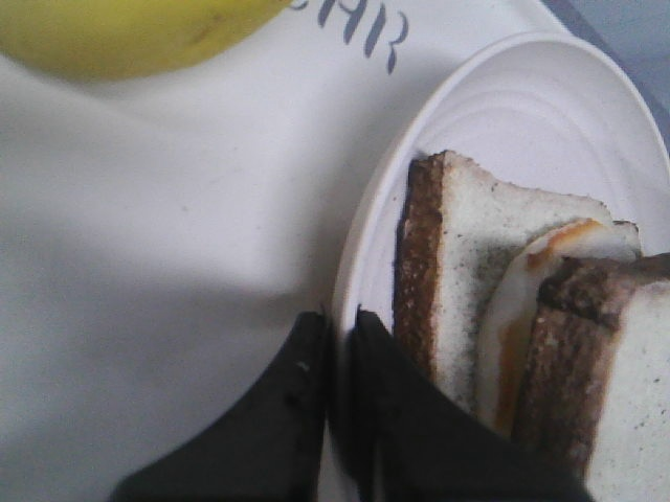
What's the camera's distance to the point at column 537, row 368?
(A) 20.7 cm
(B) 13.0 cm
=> (B) 13.0 cm
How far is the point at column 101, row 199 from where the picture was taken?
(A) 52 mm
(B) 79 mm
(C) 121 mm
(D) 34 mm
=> (C) 121 mm
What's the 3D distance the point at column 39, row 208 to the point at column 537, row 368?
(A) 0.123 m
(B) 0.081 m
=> (A) 0.123 m
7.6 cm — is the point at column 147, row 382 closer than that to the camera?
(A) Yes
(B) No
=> (B) No
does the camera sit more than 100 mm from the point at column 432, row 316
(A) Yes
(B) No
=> (A) Yes
